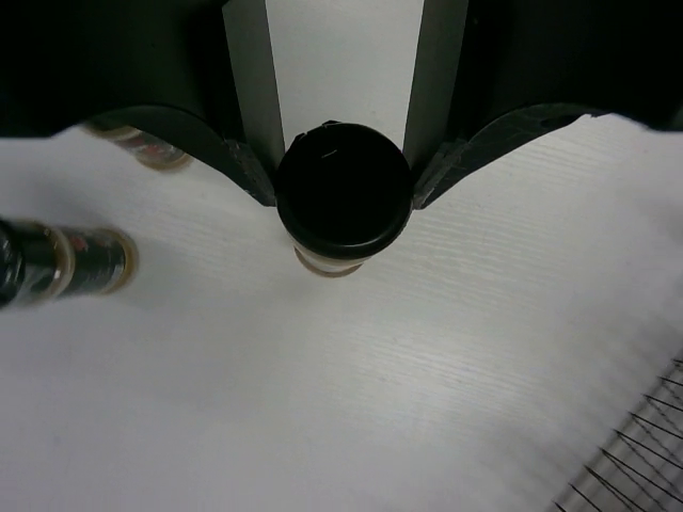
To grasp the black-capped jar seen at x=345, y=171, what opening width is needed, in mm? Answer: About 40 mm
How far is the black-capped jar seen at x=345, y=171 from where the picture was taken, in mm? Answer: About 121 mm
